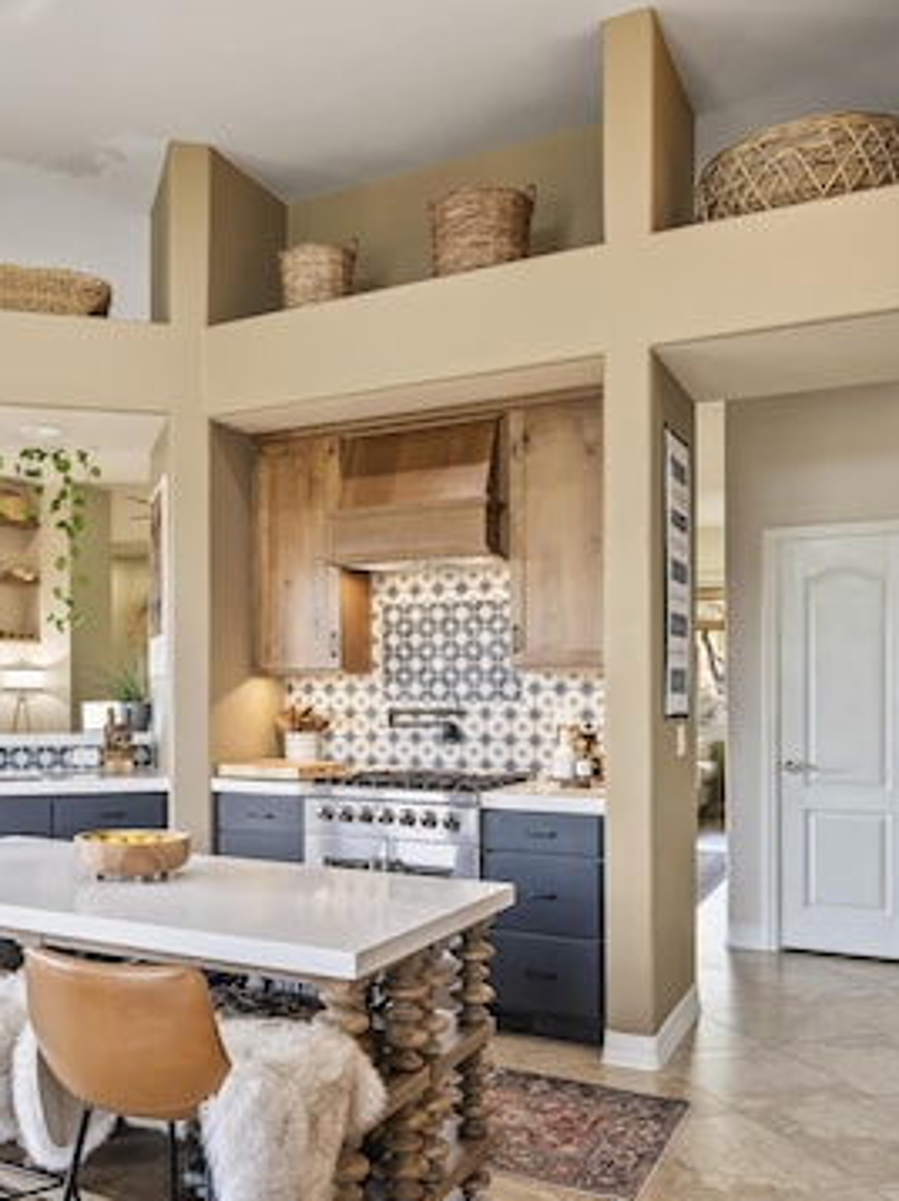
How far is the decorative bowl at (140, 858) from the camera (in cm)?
291.4
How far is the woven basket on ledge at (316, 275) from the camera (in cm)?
473.0
